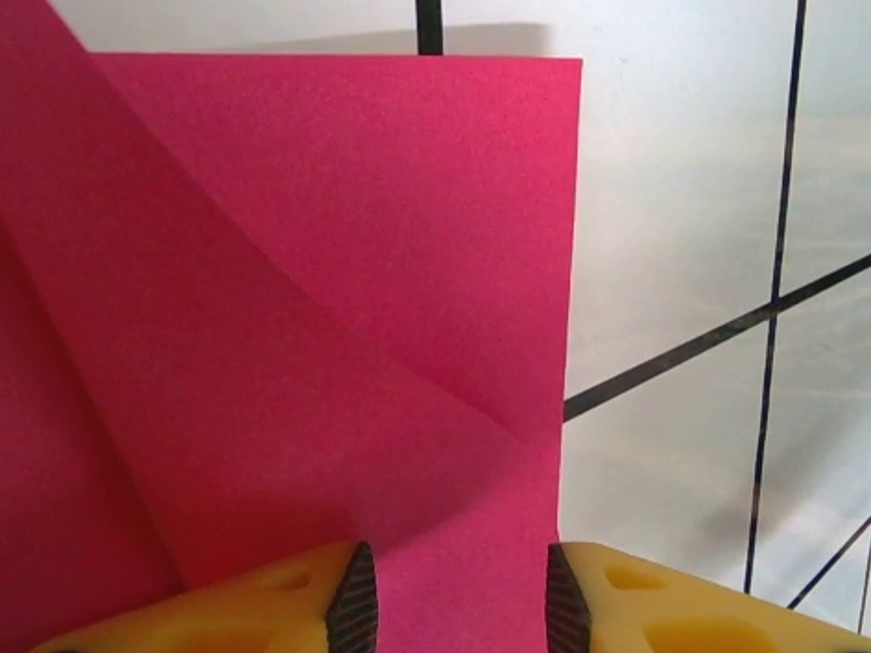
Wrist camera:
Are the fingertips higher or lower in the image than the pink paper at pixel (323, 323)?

lower

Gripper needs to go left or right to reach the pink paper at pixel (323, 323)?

left

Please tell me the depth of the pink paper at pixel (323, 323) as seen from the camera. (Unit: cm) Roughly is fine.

approx. 8 centimetres

